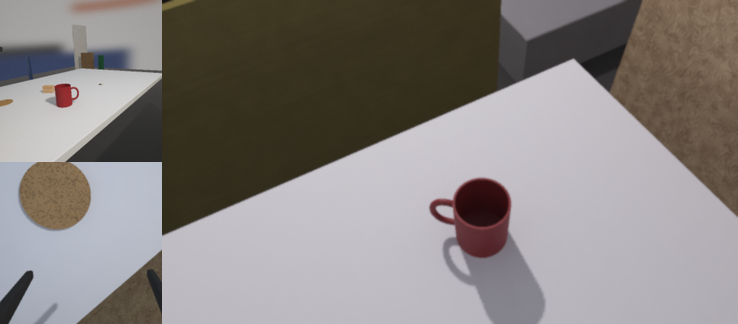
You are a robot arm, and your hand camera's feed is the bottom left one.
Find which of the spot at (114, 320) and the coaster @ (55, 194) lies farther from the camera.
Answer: the spot at (114, 320)
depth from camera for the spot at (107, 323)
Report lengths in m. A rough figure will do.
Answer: 0.54 m
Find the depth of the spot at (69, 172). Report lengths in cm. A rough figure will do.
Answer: 25 cm
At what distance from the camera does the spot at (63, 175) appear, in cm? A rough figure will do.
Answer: 25 cm
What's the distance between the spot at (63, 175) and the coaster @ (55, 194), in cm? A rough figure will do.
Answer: 3 cm
